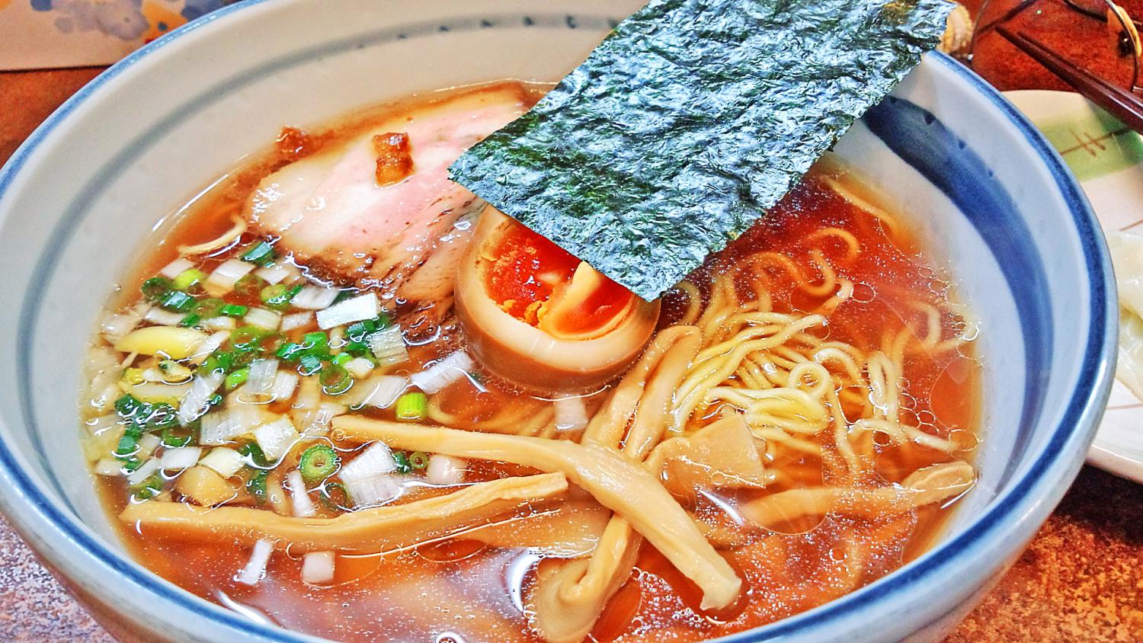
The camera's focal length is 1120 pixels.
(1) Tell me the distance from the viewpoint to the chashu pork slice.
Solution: 255 millimeters
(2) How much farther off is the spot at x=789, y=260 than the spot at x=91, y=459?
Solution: 36 millimeters
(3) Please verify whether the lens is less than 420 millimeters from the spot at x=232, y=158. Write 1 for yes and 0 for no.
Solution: 1
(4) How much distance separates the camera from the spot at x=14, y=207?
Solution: 207 millimeters
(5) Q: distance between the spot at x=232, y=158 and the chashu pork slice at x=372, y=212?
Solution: 38 millimeters
